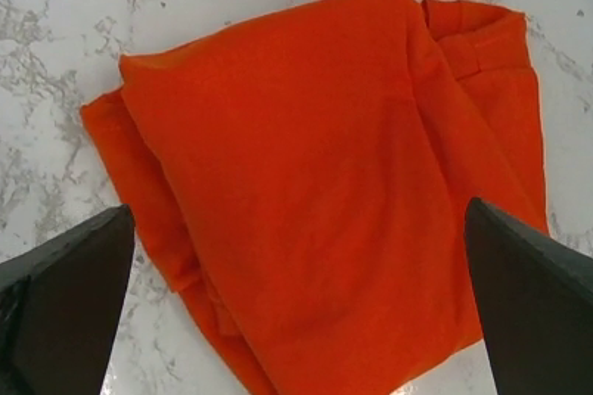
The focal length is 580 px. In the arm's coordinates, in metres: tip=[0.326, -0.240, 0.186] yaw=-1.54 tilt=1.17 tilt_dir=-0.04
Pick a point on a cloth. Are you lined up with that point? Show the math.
Cloth: pixel (300, 155)
Where the gripper would land if lowered vertically: (254, 262)
Offset right in the picture: about 0.022 m
Offset up in the picture: about 0.053 m
Picture right, in the arm's axes = (cos(yaw), sin(yaw)) = (cos(-1.54), sin(-1.54)) = (0.031, -1.000)
Picture up, in the arm's axes = (-sin(yaw), cos(yaw)) = (1.000, 0.031)
Move = offset right * picture right + offset up * picture up = 0.022 * (0.031, -1.000) + 0.053 * (1.000, 0.031) = (0.054, -0.020) m
Target = tip + move = (0.326, -0.240) + (0.054, -0.020) = (0.380, -0.260) m
Length of the move = sqrt(0.054^2 + (-0.020)^2) = 0.058 m
Lined up (within 0.02 m)? 0.058 >= 0.02, so no
